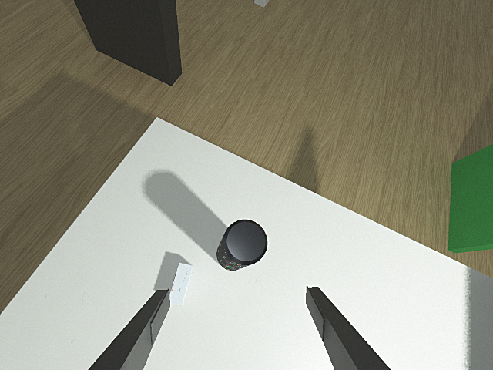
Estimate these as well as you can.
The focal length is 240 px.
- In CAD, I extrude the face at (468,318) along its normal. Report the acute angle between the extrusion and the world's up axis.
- 0°.
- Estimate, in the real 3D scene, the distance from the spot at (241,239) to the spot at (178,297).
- 145 mm.
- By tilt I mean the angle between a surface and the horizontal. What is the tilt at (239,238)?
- 0°.
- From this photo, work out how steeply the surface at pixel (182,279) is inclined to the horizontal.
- 0°.
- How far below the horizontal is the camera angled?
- 65°.
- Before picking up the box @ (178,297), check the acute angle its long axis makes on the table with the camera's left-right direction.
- 79°.
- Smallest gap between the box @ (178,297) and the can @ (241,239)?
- 38 mm.
